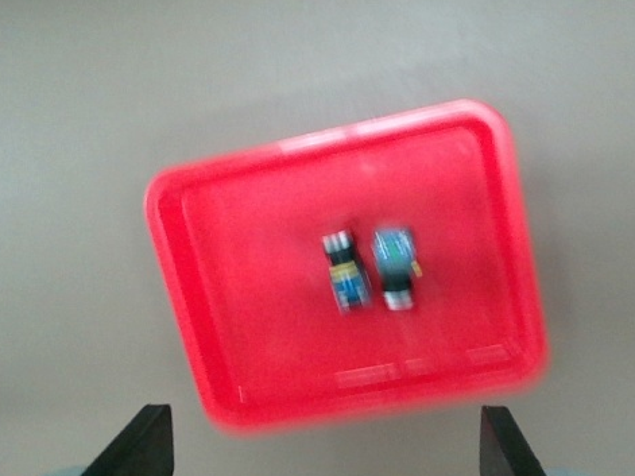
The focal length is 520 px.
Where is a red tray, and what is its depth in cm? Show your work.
Position in the image: (239, 221)
Endpoints: (175, 314), (528, 235)
Size in pixels = sqrt((528 - 175)**2 + (314 - 235)**2) = 362 px
Physical size ~ 33.0 cm
Distance = focal length * physical size / size in pixels = 520 * 33.0 / 362 = 47.4 cm
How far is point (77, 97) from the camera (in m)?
0.489
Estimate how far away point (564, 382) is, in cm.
50.7
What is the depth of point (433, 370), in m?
0.511
